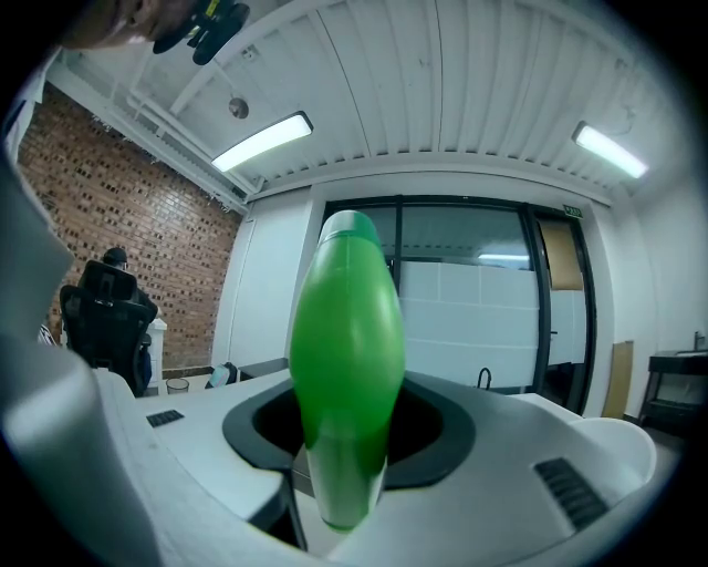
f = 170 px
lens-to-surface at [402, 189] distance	171 centimetres
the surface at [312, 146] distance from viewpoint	151 centimetres
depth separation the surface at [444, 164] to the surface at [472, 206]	26 centimetres
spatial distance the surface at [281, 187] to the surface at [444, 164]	192 centimetres
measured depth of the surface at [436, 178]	145 centimetres
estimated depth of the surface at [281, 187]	193 centimetres
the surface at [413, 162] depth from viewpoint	142 centimetres
